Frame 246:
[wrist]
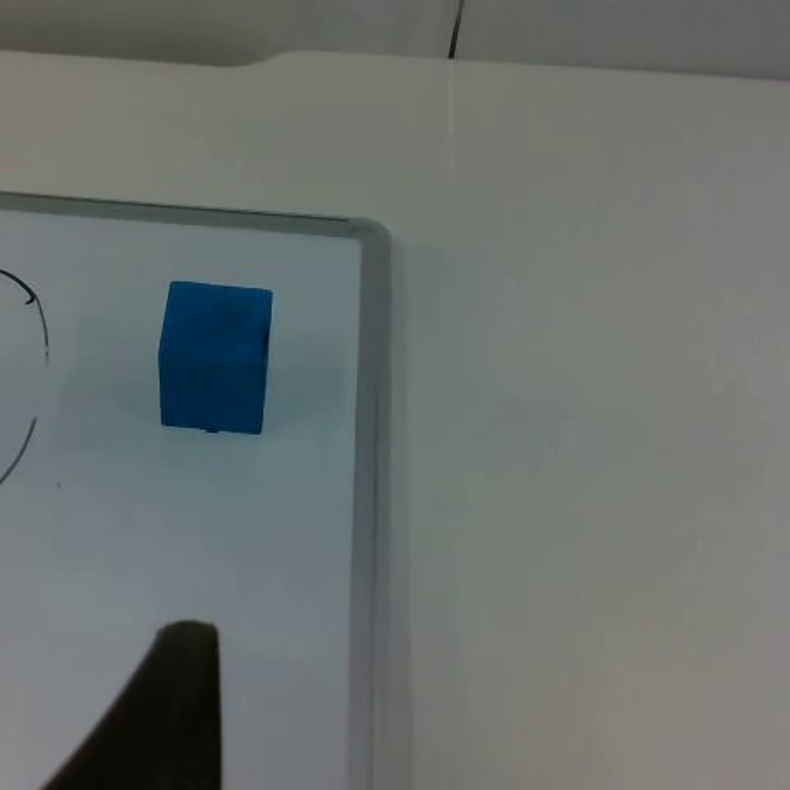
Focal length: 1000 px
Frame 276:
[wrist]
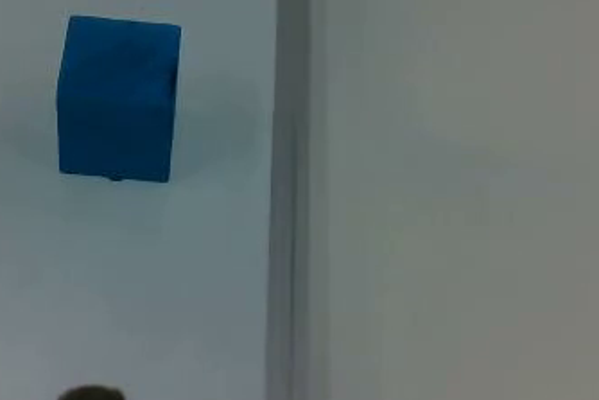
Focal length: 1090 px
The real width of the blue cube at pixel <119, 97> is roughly 5 centimetres.
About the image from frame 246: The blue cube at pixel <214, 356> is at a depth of 44 centimetres.
